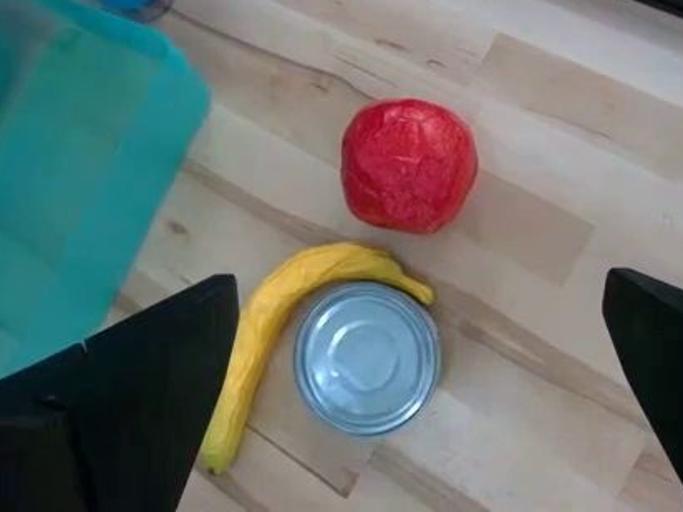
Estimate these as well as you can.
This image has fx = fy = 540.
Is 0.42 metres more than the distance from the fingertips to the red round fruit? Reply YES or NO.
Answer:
YES
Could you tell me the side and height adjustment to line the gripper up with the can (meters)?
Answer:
0.019 metres to the left, then 0.132 metres down
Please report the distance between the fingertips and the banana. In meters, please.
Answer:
approx. 0.237 metres
